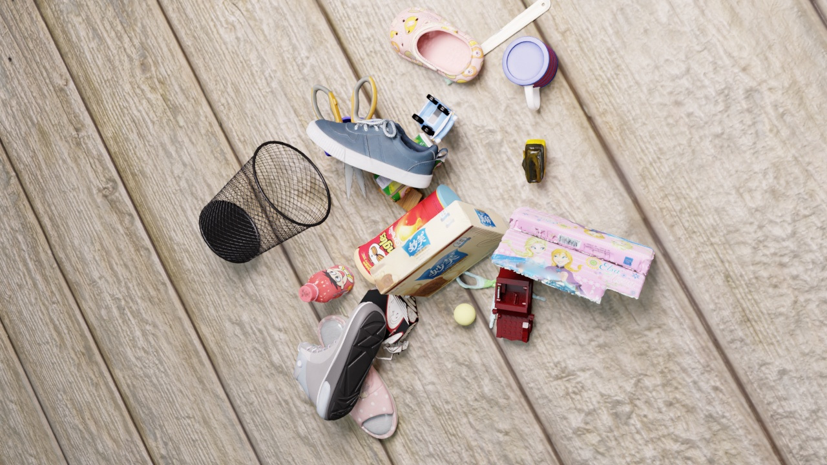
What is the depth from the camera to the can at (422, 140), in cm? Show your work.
Edges: (381, 191), (435, 144)
True size across the view ~ 12.9 cm
Apparent size = sqrt((435 - 381)**2 + (191 - 144)**2) = 72 px
Focal length ~ 590 px
Distance from the camera = focal length * true size / apparent size = 590 * 12.9 / 72 = 105.7 cm
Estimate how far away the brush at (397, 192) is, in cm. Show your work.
Edges: (373, 177), (422, 196)
True size across the view ~ 10.0 cm
Apparent size = sqrt((422 - 373)**2 + (196 - 177)**2) = 53 px
Distance from the camera = focal length * true size / apparent size = 590 * 10.0 / 53 = 111.3 cm
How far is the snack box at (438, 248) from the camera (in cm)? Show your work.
Edges: (388, 294), (492, 211)
True size across the view ~ 23.0 cm
Apparent size = sqrt((492 - 388)**2 + (294 - 211)**2) = 133 px
Distance from the camera = focal length * true size / apparent size = 590 * 23.0 / 133 = 102.0 cm
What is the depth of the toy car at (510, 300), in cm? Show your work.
Edges: (518, 273), (510, 339)
True size across the view ~ 11.6 cm
Apparent size = sqrt((518 - 510)**2 + (339 - 273)**2) = 66 px
Distance from the camera = focal length * true size / apparent size = 590 * 11.6 / 66 = 103.7 cm
